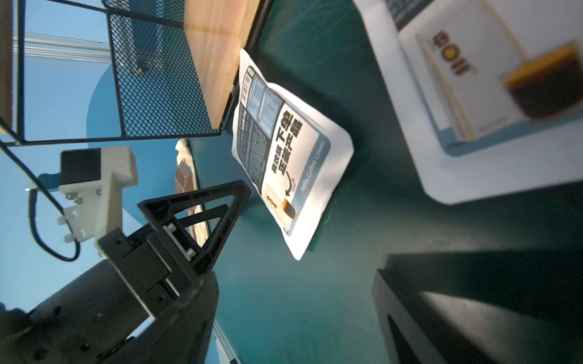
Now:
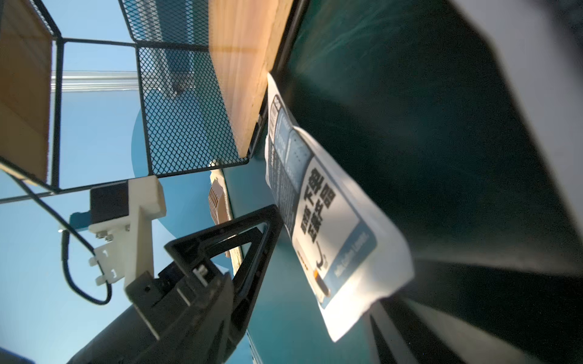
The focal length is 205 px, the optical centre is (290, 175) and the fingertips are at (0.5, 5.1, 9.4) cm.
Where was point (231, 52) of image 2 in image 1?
[207, 32]
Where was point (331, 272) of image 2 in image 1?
[298, 191]
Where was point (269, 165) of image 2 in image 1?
[238, 134]
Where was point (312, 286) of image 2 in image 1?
[280, 220]
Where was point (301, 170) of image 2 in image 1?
[274, 116]
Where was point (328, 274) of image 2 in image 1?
[295, 195]
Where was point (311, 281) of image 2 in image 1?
[279, 216]
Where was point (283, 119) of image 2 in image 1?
[258, 82]
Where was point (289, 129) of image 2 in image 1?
[263, 87]
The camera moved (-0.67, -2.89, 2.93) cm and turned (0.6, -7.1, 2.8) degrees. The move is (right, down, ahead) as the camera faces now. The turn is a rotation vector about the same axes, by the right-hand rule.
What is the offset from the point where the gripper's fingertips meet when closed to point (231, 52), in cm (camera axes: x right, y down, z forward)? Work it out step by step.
Match in image 1: (207, 32)
Lens distortion: small, but non-square pixels can throw off triangulation
Estimated depth ≈ 18.1 cm
Right of the camera ≈ -5.3 cm
Down from the camera ≈ -10.1 cm
Offset = (right, down, depth) - fingertips = (-5.3, -10.1, 18.1) - (0.5, 5.1, 9.4) = (-5.8, -15.2, 8.7) cm
Would closing now pinch that exact spot? no
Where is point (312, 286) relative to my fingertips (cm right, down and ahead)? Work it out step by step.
Match in image 1: (280, 220)
Lens distortion: small
With the camera's turn undone = (280, 220) rotated by (-0.6, 7.1, -2.8) degrees = (308, 222)
Disparity in y = 222 - 286 = -64 px
Pixels from centre = 222 - 175 = 47 px
Depth = (focal length × move down - pixels from centre × move ahead) / disparity = (205 × (-2.89) - 47 × 2.93) / (-64) = (-592.45 - 137.71) / (-64) = -730.16 / (-64) = 11.4 cm
Right of the camera ≈ 1.3 cm
Down from the camera ≈ 5.8 cm
Offset = (right, down, depth) - fingertips = (1.3, 5.8, 11.4) - (0.5, 5.1, 9.4) = (0.8, 0.7, 2.0) cm
Would closing now pinch that exact spot? maybe
